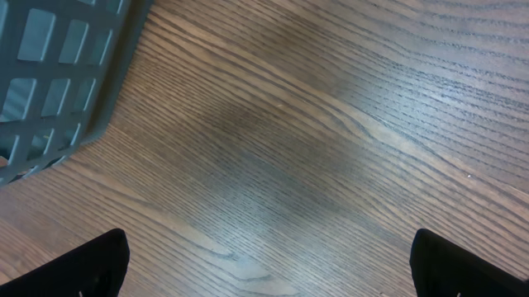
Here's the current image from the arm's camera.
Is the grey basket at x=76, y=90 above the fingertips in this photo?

Yes

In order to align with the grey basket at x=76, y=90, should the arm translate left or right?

Left

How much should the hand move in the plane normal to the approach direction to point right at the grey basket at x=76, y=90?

Left 12.8 centimeters / up 2.9 centimeters

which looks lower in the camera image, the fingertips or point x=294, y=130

The fingertips

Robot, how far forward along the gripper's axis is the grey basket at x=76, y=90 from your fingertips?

10.9 centimeters

